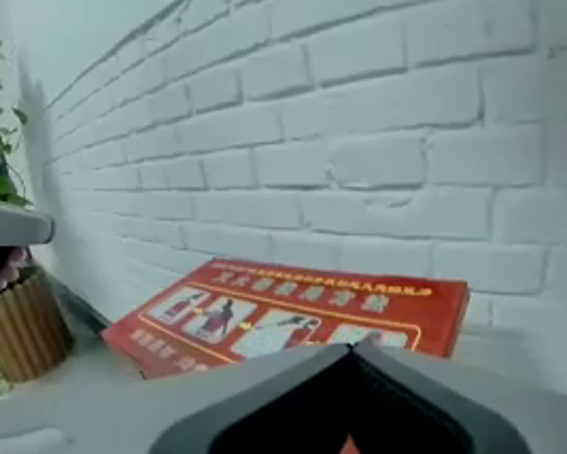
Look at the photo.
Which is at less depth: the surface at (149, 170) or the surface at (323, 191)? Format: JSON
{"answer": "surface at (323, 191)"}
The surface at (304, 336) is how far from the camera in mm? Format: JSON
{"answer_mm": 256}
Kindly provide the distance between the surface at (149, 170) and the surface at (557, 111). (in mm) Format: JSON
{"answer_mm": 688}
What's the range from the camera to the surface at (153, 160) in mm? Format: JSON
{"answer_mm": 636}
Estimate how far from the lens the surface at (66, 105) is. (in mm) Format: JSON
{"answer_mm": 905}
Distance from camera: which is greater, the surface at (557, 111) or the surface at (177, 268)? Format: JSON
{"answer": "surface at (177, 268)"}
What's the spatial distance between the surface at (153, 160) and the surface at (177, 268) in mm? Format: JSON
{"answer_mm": 243}
